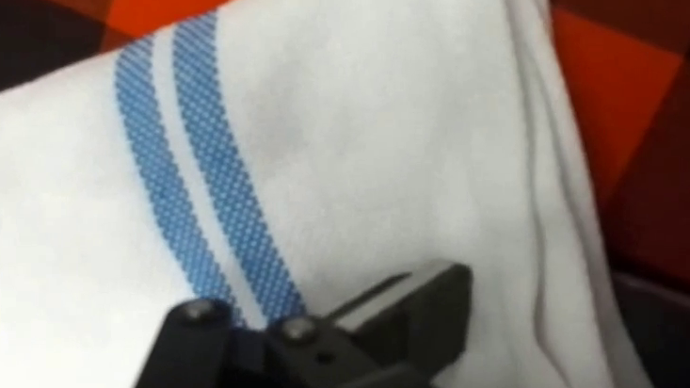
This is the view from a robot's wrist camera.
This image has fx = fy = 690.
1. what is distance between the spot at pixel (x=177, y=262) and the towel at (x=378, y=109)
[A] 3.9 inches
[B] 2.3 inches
B
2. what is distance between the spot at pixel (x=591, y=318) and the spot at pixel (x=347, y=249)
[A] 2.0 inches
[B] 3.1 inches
A
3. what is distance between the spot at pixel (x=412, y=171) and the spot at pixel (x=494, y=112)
0.8 inches
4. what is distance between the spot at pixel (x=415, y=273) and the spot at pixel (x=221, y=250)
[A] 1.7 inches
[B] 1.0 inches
A
